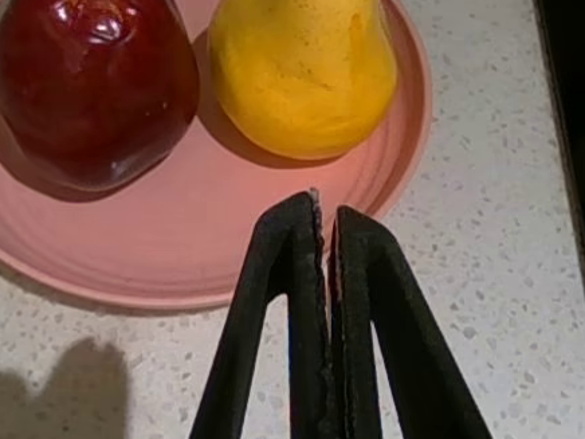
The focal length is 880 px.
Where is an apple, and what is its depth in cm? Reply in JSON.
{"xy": [87, 49], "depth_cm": 26.6}
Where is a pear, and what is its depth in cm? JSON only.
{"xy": [302, 55], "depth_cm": 28.6}
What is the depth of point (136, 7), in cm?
26.9
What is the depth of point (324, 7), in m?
0.276
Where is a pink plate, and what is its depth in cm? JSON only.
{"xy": [141, 246], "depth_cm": 31.5}
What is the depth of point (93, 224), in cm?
31.7
